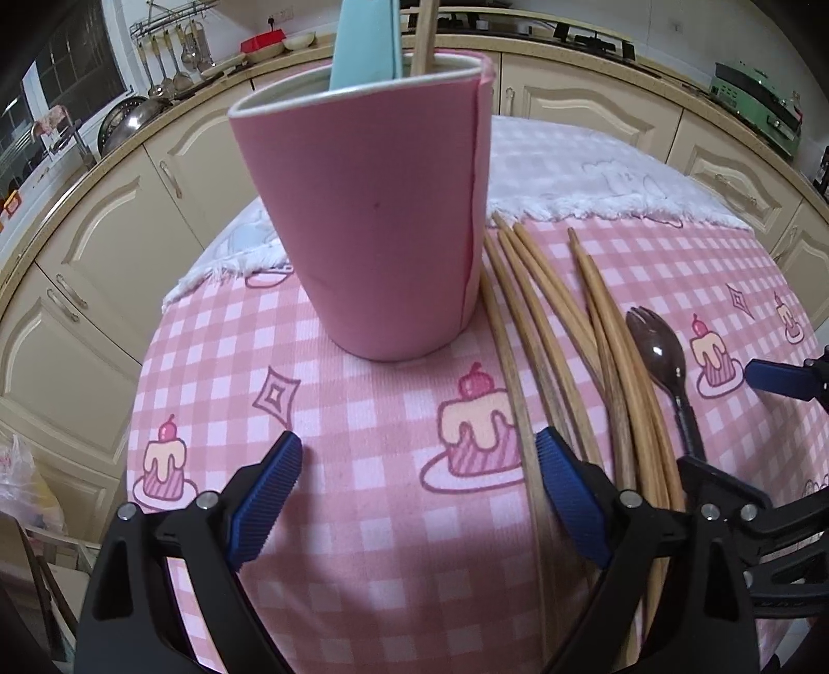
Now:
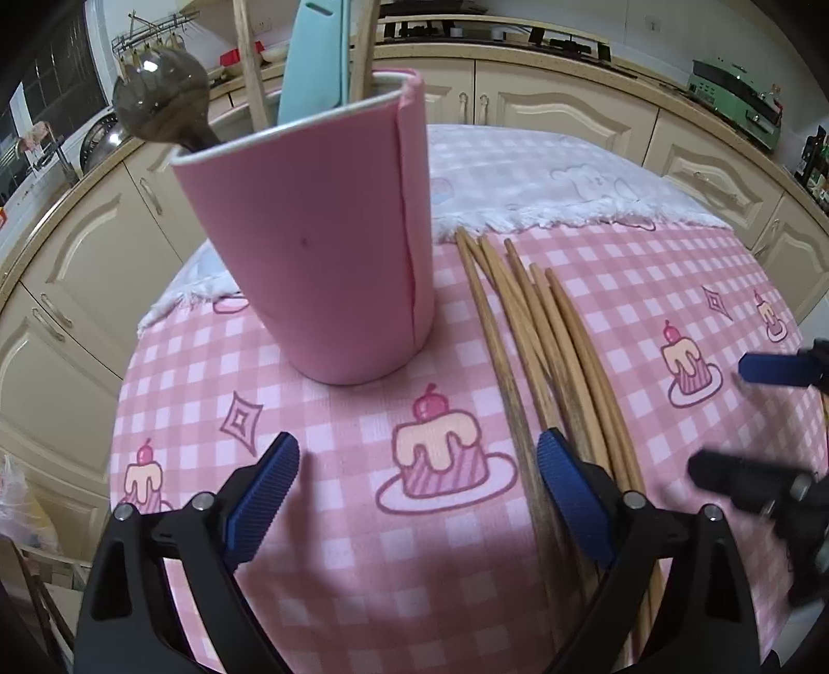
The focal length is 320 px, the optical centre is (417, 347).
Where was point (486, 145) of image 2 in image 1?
[518, 136]
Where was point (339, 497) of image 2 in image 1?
[380, 475]
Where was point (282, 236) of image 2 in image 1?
[353, 197]
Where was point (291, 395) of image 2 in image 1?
[331, 370]
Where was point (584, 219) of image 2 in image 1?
[617, 212]
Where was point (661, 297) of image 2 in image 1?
[689, 291]
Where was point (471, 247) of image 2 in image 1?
[509, 233]
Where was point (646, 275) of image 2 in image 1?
[675, 270]
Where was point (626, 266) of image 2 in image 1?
[656, 260]
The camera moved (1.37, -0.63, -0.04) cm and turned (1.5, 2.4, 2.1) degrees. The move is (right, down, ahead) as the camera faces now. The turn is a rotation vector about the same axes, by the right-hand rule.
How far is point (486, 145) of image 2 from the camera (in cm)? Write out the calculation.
Same point in image 1: (518, 136)
Lens distortion: too large to triangulate
Depth by eye ~ 25.7 cm
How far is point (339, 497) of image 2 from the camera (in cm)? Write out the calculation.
Same point in image 1: (380, 475)
Lens distortion: too large to triangulate
Depth by eye ~ 11.2 cm
